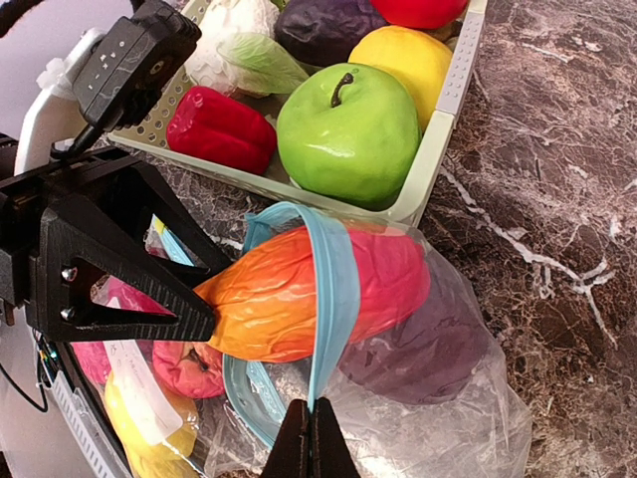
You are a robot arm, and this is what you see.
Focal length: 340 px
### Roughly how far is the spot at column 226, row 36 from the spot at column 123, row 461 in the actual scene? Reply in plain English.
approx 17.1 inches

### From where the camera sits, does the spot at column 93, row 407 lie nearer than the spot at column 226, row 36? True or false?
false

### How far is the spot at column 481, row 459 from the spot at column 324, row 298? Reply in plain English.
approx 6.8 inches

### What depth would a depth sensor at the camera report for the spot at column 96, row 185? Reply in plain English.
Estimated at 5.1 inches.

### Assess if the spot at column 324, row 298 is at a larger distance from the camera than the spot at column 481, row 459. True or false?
false

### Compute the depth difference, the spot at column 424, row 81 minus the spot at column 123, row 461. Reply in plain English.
Roughly -4.1 inches.

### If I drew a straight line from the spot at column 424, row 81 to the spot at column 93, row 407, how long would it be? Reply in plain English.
Straight line: 18.0 inches.

